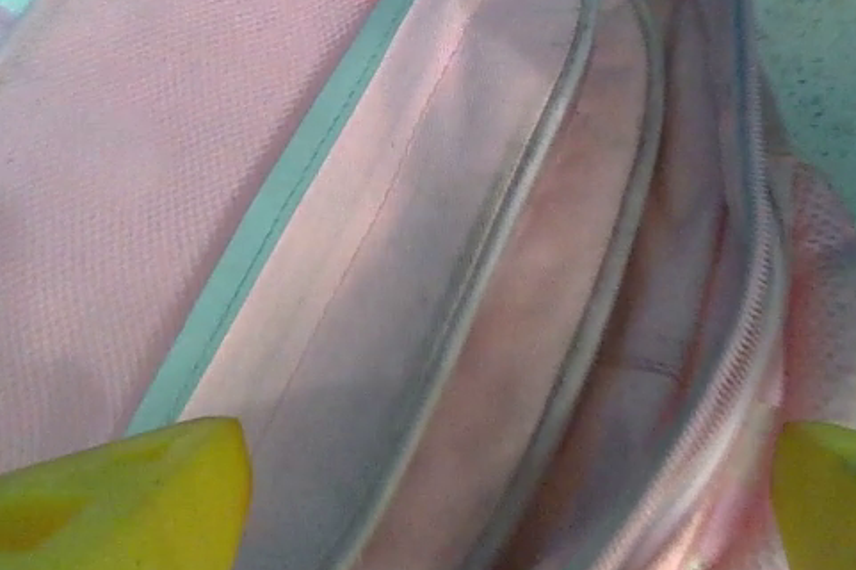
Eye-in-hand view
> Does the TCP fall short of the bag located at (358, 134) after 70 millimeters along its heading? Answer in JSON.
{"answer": true}
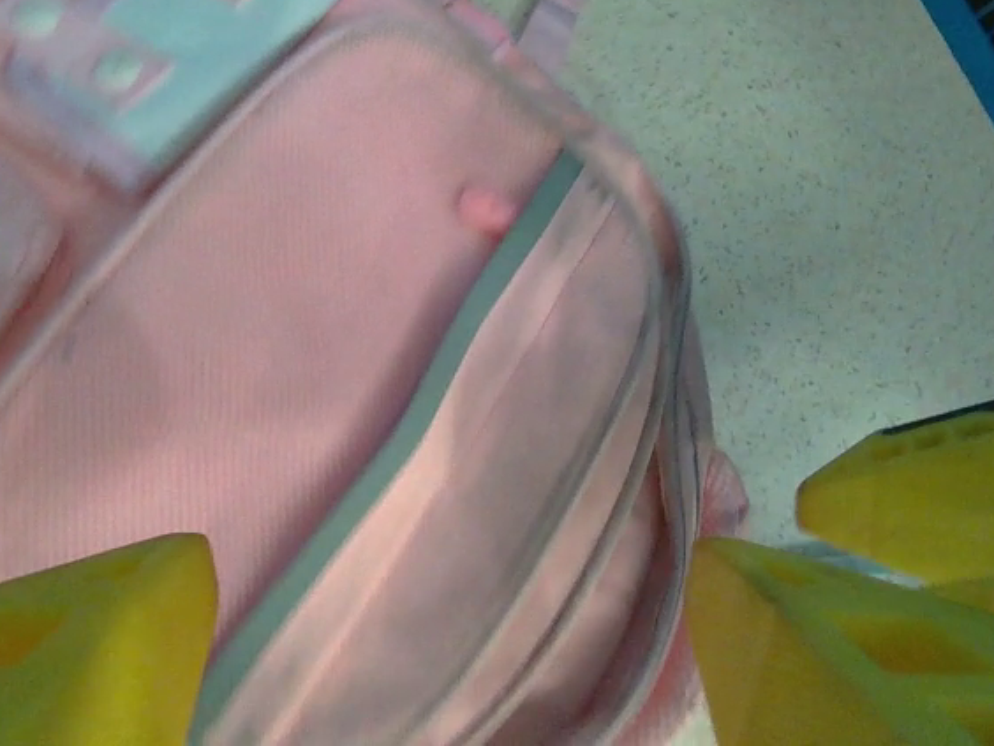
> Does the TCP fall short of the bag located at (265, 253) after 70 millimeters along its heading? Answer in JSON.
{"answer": true}
